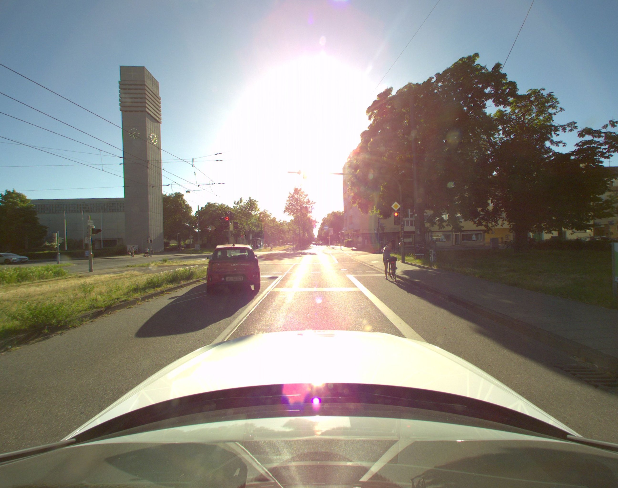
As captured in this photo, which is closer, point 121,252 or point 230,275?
point 230,275

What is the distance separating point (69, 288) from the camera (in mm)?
8333

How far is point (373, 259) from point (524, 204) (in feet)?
38.3

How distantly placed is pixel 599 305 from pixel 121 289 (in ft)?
39.9

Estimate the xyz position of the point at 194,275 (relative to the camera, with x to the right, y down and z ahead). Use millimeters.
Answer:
(-4864, 1326, 9452)

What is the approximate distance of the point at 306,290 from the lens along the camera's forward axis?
729cm

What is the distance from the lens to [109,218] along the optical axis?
6289 centimetres

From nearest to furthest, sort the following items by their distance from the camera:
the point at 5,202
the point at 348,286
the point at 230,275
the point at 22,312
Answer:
the point at 22,312, the point at 230,275, the point at 348,286, the point at 5,202

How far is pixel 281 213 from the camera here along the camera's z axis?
5367cm

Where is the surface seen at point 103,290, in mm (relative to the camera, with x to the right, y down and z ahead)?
(-6494, 1451, 7169)

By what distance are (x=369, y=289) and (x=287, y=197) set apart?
157ft

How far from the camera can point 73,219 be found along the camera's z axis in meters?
62.5

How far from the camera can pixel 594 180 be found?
148ft

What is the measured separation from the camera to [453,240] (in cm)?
4632

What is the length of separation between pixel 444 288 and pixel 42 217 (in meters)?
95.1

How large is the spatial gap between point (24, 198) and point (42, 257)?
28.4 m

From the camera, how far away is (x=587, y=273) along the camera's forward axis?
747cm

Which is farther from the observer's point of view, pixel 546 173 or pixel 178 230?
pixel 178 230

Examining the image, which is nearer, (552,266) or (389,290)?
(389,290)

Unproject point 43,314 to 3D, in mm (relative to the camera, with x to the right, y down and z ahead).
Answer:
(-4787, 1265, 4105)

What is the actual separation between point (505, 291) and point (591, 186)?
62.2 m

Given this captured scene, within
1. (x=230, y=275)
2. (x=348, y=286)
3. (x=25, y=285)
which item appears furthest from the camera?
(x=25, y=285)

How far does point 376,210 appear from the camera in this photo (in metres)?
20.2
